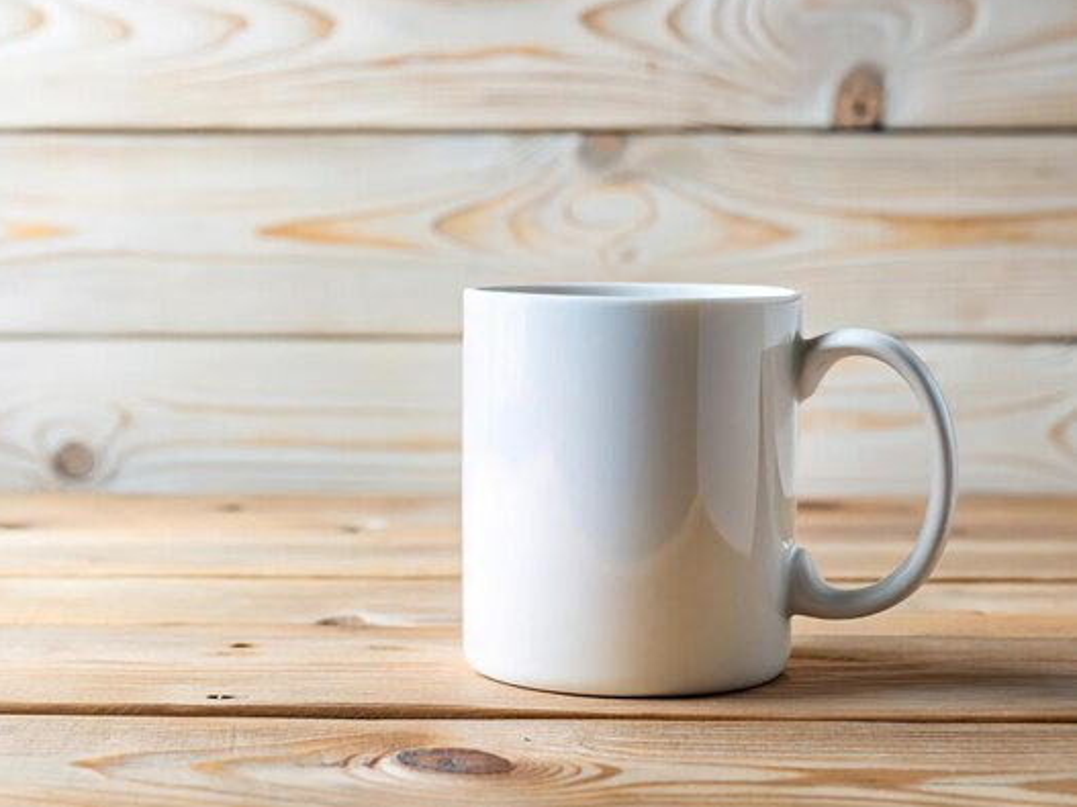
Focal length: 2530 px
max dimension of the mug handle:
67mm.
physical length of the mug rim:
85mm.
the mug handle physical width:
41mm.
